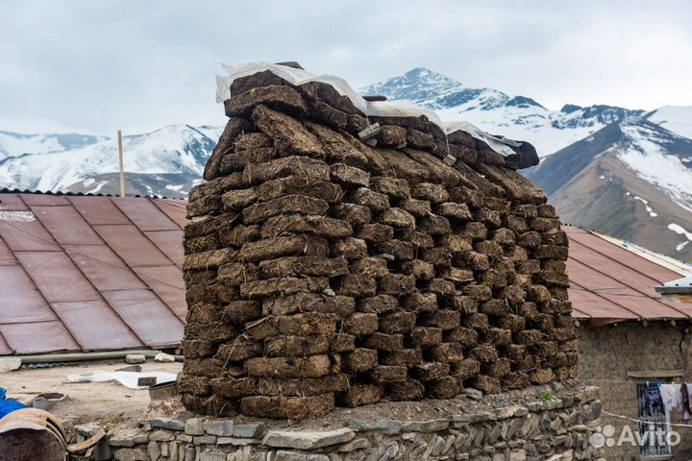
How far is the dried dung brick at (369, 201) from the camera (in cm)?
446.5
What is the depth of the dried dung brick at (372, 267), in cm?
439.1
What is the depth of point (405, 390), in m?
4.539
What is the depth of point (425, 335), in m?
4.641
